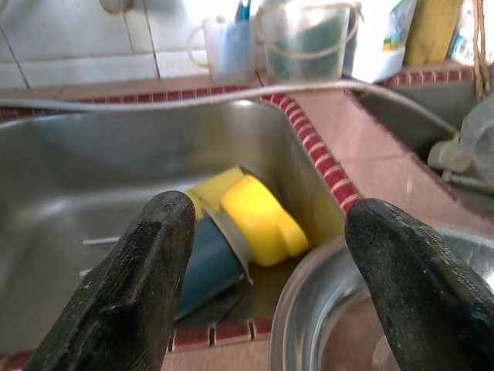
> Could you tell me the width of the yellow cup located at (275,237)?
1.9 inches.
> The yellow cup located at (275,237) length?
3.8 inches.
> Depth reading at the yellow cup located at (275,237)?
12.3 inches.
